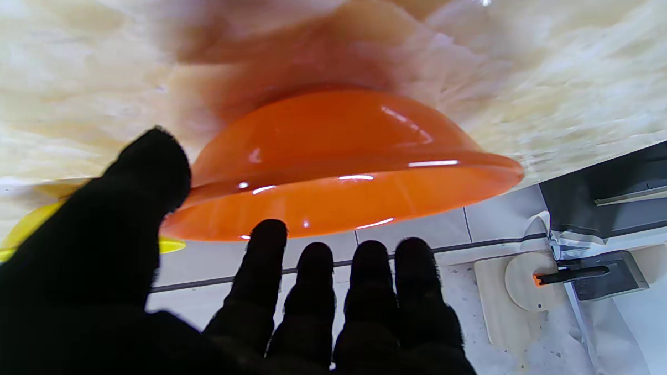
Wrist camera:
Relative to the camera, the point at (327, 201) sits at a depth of 24.8 cm.
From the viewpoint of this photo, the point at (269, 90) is 14.0 cm away.
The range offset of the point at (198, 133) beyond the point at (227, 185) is 6.6 cm.
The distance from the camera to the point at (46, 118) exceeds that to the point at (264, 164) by 2.9 cm.
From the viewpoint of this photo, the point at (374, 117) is 10.9 cm away.
